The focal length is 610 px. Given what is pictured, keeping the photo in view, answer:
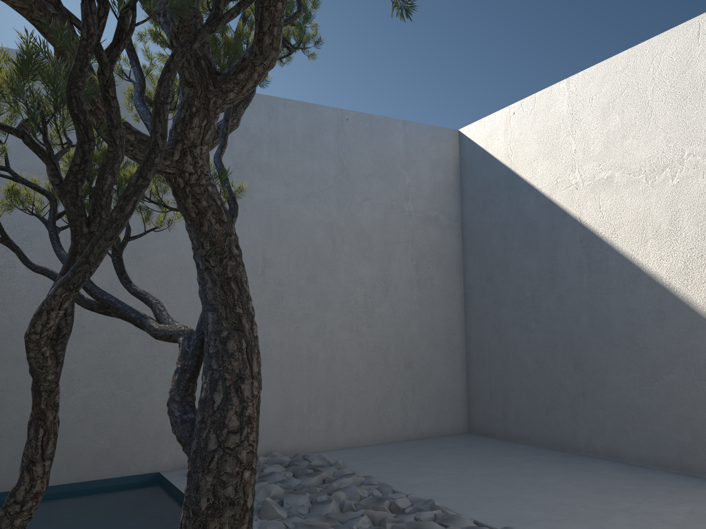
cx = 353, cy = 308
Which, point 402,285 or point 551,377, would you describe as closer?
point 551,377

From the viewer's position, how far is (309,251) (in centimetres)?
478

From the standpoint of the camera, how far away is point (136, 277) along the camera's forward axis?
414 centimetres

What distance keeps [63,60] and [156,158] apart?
0.53 meters

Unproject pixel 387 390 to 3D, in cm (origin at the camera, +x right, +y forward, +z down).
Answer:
(29, 507, 68)

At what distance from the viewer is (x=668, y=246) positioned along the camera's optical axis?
381cm

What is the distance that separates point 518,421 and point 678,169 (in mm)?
2225

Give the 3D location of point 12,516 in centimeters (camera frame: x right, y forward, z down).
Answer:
(-63, 113, 39)

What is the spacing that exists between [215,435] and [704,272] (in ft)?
11.0

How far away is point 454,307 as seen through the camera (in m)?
5.46

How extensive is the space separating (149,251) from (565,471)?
3.11 meters

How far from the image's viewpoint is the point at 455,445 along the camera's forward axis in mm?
4825

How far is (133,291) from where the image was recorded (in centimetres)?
183

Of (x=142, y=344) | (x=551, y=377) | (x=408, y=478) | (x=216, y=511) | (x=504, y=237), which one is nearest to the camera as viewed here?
(x=216, y=511)

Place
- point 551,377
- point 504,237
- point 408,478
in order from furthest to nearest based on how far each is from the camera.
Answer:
1. point 504,237
2. point 551,377
3. point 408,478

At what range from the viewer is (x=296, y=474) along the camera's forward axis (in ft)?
13.0

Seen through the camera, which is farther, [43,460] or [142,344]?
[142,344]

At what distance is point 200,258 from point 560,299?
3.63 meters

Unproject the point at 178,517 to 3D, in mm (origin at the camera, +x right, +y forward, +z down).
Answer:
(-928, 3238, 1111)

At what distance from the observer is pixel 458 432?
213 inches

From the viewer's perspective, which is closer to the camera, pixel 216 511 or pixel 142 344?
pixel 216 511

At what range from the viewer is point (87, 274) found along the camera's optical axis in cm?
91

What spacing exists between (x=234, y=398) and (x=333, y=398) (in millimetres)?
3496
